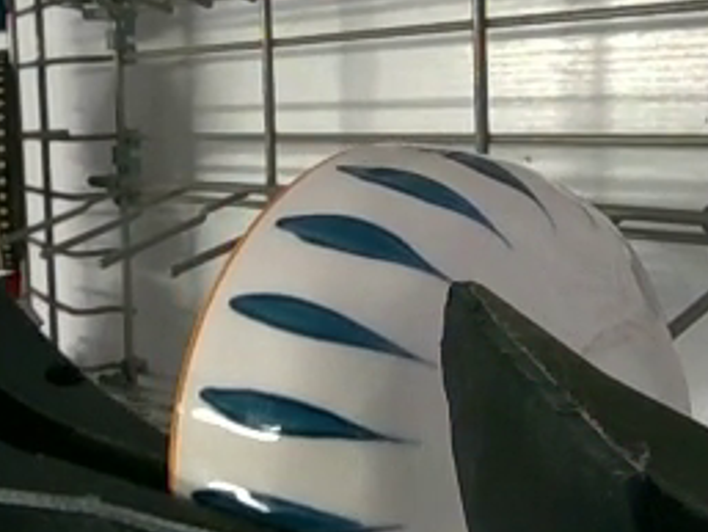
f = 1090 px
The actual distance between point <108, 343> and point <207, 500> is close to 16.0 inches.
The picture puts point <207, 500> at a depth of 7.2 inches.
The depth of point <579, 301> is 7.3 inches.
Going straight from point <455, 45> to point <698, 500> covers 13.5 inches.
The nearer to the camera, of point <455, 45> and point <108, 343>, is point <455, 45>.
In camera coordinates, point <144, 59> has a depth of 19.9 inches.
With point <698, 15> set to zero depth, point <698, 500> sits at -10.4 inches.
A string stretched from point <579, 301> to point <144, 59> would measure 14.2 inches.
